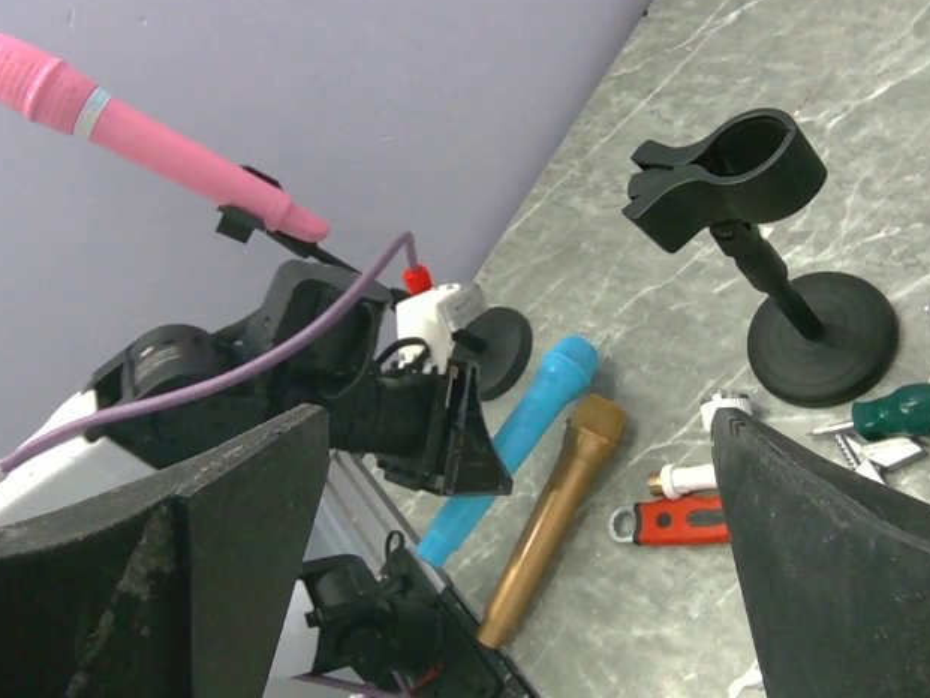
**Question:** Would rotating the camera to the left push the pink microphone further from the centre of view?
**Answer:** no

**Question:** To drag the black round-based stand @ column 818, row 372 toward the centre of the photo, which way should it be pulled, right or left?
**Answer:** left

